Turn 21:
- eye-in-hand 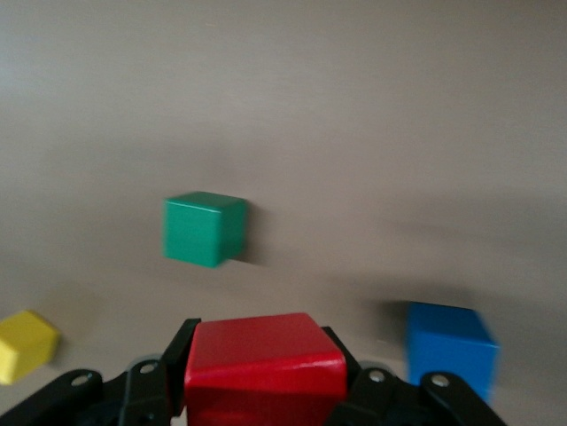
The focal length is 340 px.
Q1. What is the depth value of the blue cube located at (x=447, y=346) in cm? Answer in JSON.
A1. {"estimate_cm": 22.6}

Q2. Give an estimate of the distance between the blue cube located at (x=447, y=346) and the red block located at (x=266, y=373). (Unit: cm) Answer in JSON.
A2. {"estimate_cm": 16.7}

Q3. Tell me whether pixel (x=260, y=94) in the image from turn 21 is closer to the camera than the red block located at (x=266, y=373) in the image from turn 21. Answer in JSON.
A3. {"estimate": false}

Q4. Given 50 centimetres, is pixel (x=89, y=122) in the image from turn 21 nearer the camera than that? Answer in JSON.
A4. {"estimate": true}

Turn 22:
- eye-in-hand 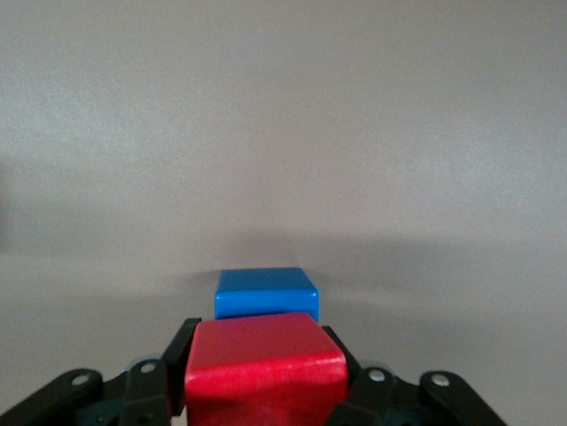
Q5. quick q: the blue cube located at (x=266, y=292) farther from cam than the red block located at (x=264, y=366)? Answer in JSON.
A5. {"estimate": true}

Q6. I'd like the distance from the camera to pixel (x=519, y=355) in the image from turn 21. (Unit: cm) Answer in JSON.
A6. {"estimate_cm": 25.7}

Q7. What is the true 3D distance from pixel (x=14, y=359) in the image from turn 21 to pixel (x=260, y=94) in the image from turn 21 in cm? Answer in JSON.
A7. {"estimate_cm": 37.0}

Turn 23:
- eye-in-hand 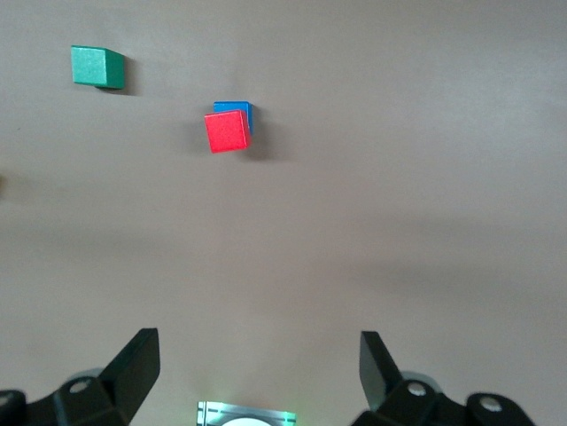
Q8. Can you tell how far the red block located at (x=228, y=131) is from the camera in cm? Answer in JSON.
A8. {"estimate_cm": 44.5}

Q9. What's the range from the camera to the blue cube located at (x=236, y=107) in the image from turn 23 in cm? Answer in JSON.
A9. {"estimate_cm": 48.6}

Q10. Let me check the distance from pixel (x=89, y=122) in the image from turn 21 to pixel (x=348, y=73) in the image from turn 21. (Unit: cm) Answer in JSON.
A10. {"estimate_cm": 25.2}

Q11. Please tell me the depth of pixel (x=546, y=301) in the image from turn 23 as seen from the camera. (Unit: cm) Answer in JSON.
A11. {"estimate_cm": 59.3}

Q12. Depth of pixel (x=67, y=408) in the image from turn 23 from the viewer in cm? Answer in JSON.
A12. {"estimate_cm": 9.7}

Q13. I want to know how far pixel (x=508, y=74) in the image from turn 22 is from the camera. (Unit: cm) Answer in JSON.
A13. {"estimate_cm": 21.9}

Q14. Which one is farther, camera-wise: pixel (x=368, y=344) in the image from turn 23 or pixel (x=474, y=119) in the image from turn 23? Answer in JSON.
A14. {"estimate": "pixel (x=474, y=119) in the image from turn 23"}

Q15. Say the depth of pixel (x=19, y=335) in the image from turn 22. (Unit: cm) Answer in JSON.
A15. {"estimate_cm": 19.6}

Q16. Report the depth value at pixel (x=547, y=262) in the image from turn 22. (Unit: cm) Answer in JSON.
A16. {"estimate_cm": 23.0}

